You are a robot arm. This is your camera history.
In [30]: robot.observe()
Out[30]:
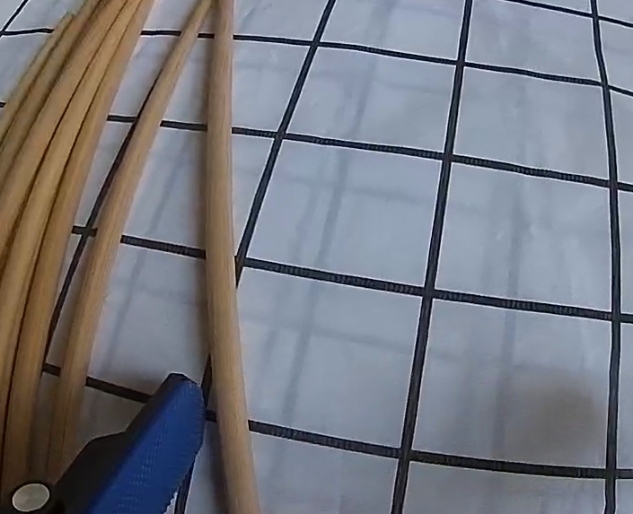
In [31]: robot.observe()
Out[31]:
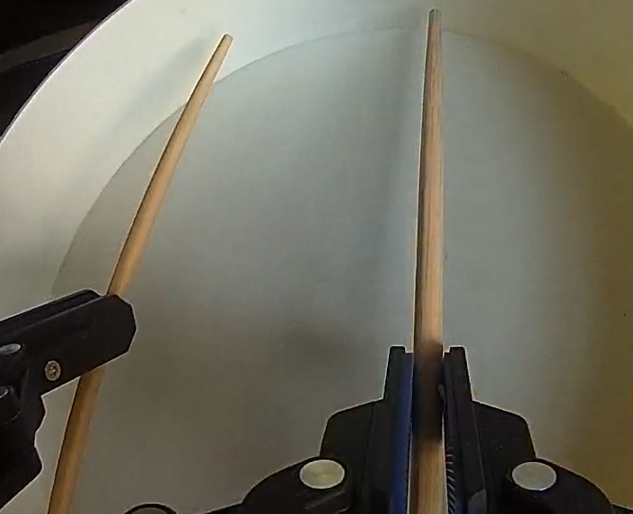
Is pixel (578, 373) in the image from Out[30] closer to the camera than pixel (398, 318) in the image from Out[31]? Yep
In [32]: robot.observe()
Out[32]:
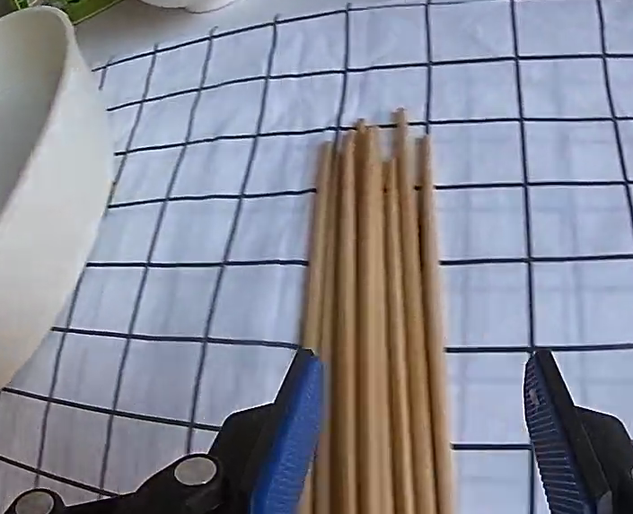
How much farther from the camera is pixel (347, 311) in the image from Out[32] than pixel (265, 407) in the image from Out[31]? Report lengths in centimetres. 5.5 centimeters
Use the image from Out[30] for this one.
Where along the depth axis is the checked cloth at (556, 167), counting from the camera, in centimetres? Approx. 14.1 centimeters
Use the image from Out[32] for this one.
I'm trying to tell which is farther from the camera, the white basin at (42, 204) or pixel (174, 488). The white basin at (42, 204)
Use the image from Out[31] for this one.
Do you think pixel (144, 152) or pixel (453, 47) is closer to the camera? Pixel (453, 47)
